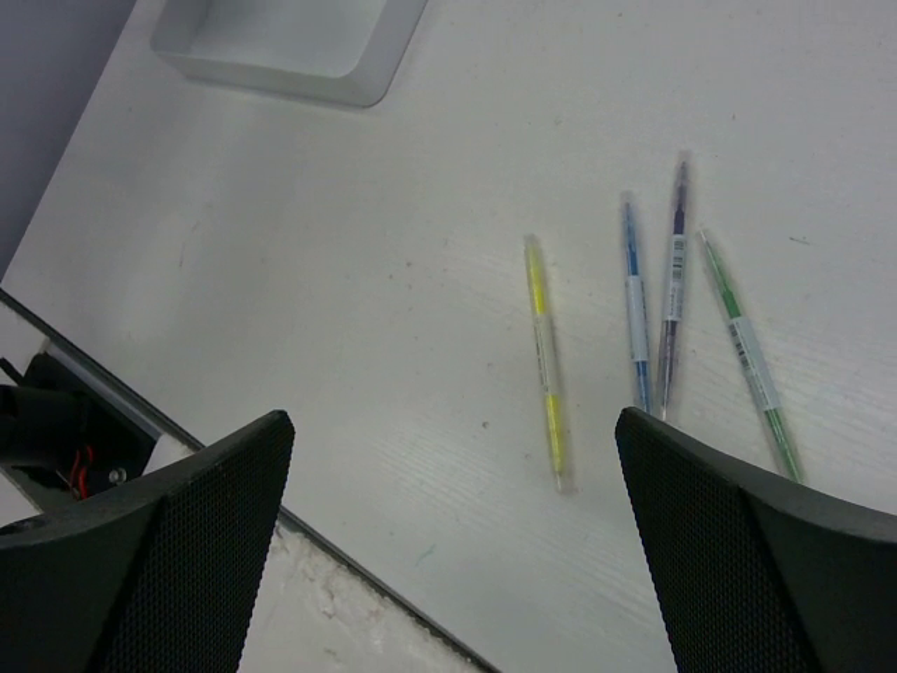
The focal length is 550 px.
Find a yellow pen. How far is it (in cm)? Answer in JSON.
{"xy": [547, 358], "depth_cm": 31.7}
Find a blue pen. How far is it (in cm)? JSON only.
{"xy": [635, 302], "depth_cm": 29.9}
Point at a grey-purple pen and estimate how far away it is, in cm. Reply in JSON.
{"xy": [673, 279], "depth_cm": 29.2}
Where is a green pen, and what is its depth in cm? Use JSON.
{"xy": [743, 344], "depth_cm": 27.3}
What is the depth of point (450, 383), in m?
0.343
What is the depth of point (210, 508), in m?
0.103
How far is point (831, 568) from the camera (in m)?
0.066
